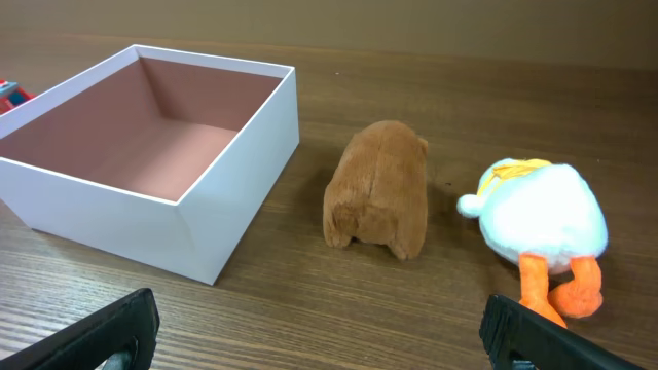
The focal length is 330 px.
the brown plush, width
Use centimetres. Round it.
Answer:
8
